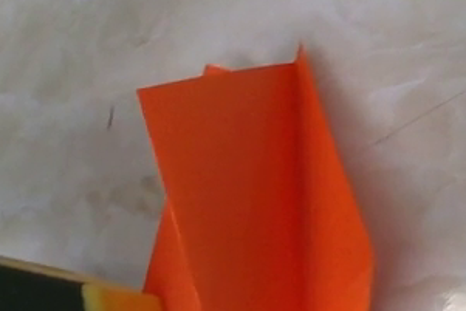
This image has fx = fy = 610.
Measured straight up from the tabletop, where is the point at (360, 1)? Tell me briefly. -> Its height is 0 millimetres.
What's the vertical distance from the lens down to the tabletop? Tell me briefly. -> It's 187 millimetres up.
